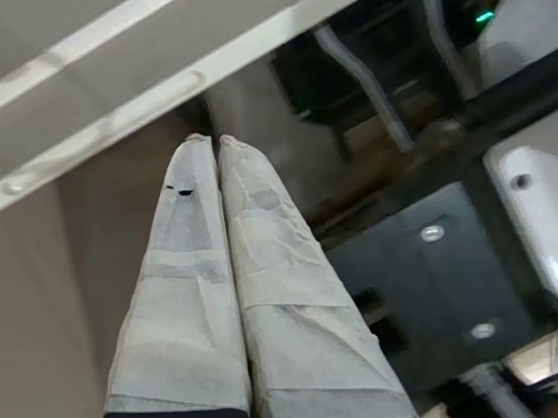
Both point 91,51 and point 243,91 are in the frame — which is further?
point 243,91

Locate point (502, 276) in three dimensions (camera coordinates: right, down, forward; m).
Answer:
(0.157, 0.049, 0.469)

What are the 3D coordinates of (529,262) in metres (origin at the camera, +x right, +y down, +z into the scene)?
(0.176, 0.038, 0.470)

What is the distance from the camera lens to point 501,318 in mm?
479

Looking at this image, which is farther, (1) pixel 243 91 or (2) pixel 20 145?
(1) pixel 243 91

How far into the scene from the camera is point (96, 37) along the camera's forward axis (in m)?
0.305

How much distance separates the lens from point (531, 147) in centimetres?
43.3

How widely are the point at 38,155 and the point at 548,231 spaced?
0.352 m

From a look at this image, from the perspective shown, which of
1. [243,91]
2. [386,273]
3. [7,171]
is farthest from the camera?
[243,91]

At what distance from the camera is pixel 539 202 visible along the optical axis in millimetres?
447

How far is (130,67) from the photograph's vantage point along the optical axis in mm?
292

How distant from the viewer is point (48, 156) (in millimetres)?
283

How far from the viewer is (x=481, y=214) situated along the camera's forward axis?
1.486 feet

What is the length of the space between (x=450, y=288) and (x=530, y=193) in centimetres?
8.5

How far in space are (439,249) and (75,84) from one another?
0.928 ft

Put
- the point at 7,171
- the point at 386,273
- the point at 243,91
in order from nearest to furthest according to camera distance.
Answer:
the point at 7,171
the point at 386,273
the point at 243,91

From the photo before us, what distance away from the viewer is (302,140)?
0.880 metres

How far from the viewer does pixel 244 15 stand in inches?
11.29

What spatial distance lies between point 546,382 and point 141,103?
0.398 m

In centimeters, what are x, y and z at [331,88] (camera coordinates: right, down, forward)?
(6.9, -17.0, 85.1)

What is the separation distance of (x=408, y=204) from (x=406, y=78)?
1.480 ft

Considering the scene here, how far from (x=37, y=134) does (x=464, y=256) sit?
1.026ft
